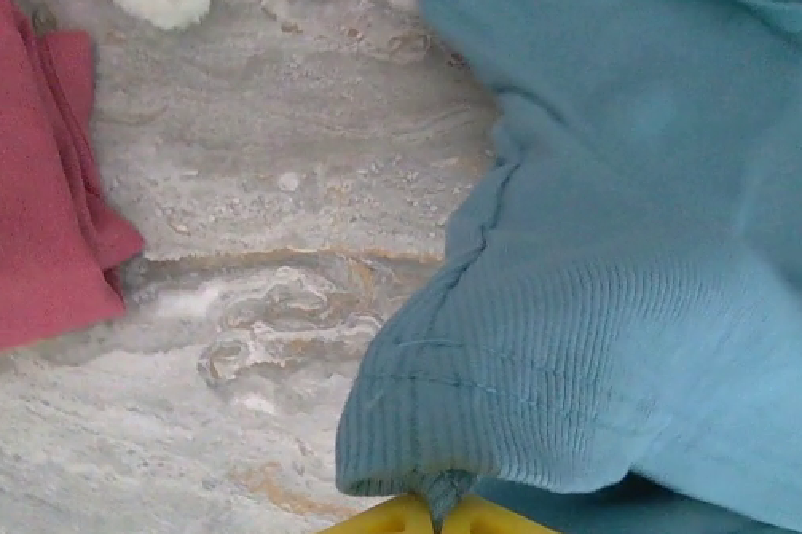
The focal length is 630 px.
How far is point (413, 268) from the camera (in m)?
0.318
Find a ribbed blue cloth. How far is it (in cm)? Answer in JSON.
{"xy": [640, 50], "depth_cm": 28.9}
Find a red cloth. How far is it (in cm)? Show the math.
Location: (16, 239)
Edges: (26, 19), (26, 343)
Span in pixels = 343 − 19 = 324 px
Actual span ≈ 15.7 cm
Depth = focal length × actual span ÷ span in pixels = 630 × 15.7 ÷ 324 = 30.5 cm
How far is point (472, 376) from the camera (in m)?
0.103
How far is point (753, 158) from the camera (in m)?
0.277
